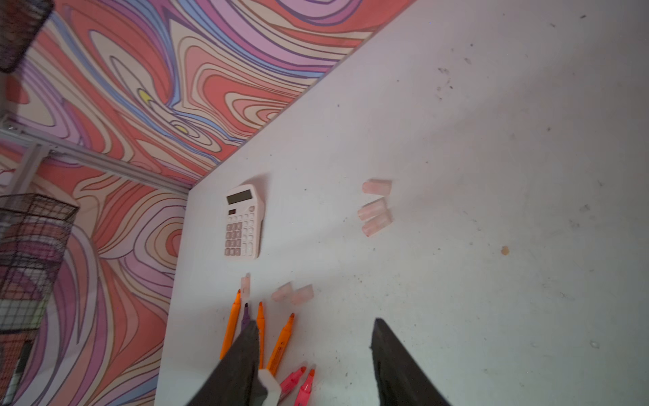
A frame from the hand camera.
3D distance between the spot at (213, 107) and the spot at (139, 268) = 51.3 cm.
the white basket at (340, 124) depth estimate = No white basket in view.
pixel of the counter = (457, 282)
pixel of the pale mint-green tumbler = Pale mint-green tumbler not visible.
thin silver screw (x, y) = Can't see any thin silver screw.
